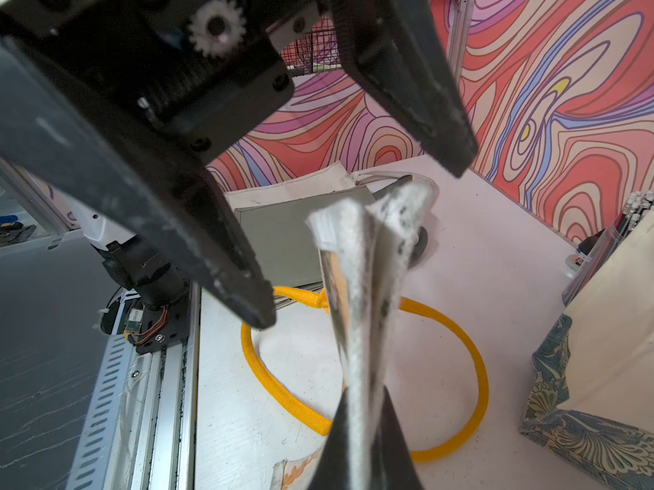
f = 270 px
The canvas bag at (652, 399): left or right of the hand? right
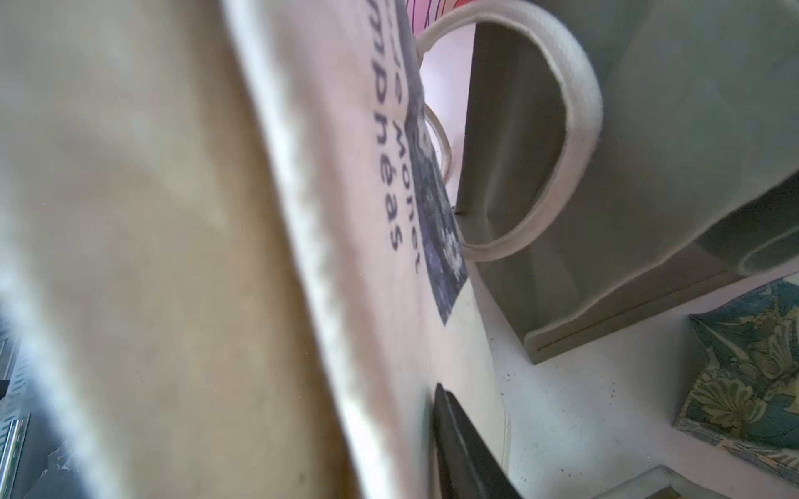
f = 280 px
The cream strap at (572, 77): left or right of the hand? right
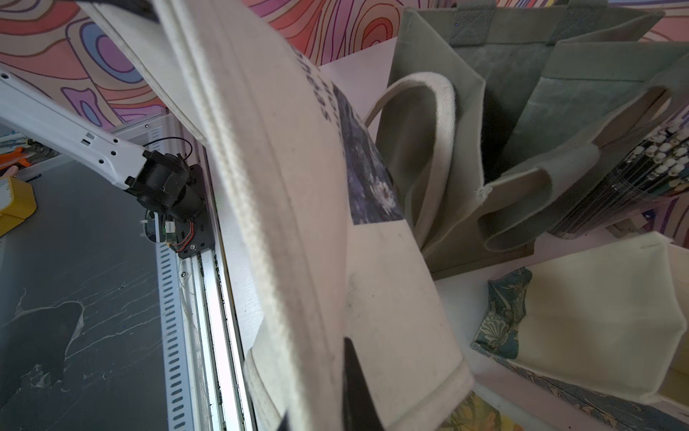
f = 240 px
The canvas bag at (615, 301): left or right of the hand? right
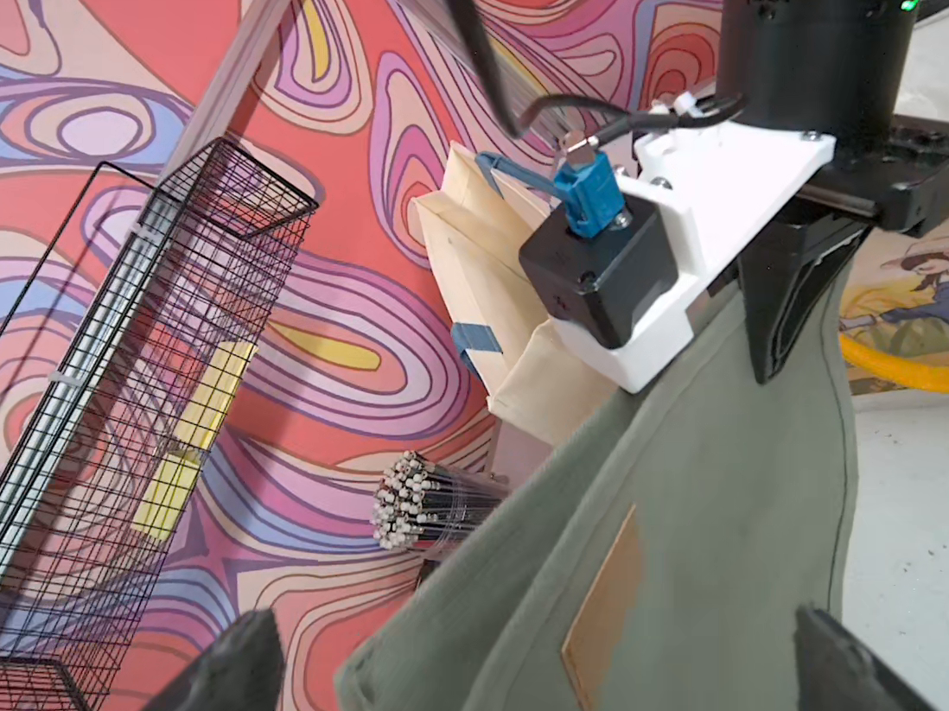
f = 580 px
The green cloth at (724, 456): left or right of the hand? right
